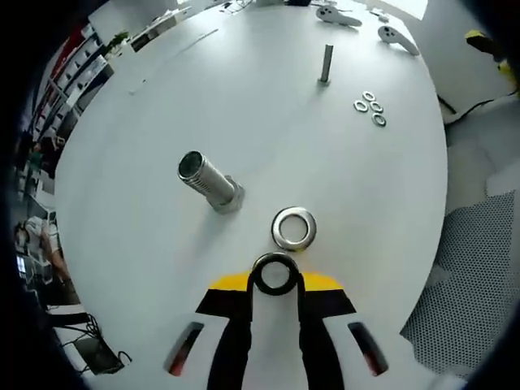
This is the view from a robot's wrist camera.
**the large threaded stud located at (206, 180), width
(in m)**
0.018 meters

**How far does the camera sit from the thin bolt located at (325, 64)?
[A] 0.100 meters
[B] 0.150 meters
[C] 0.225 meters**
[B] 0.150 meters

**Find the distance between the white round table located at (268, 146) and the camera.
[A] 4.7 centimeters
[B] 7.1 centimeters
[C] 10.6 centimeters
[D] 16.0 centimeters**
[D] 16.0 centimeters

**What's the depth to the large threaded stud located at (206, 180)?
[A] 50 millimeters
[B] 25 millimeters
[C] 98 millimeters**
[C] 98 millimeters

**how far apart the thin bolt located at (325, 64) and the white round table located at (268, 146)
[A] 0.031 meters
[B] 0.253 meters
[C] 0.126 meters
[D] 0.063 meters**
[C] 0.126 meters

